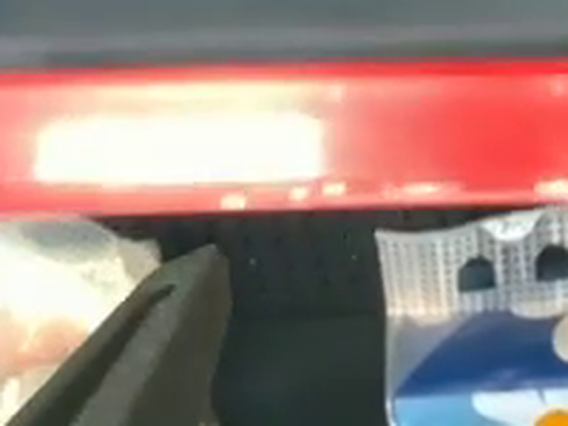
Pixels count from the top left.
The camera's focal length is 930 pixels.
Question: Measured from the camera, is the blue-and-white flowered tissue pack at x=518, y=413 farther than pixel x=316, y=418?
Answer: No

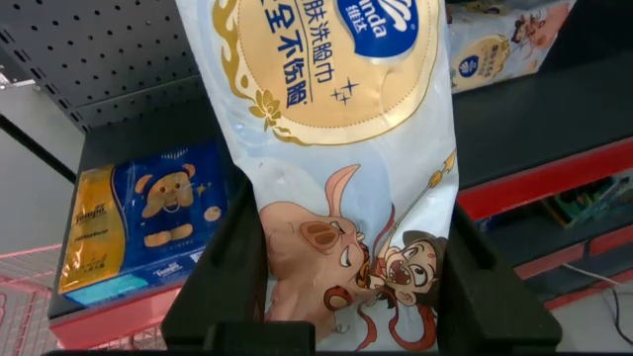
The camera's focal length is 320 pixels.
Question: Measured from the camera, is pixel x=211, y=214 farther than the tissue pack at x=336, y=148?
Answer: Yes

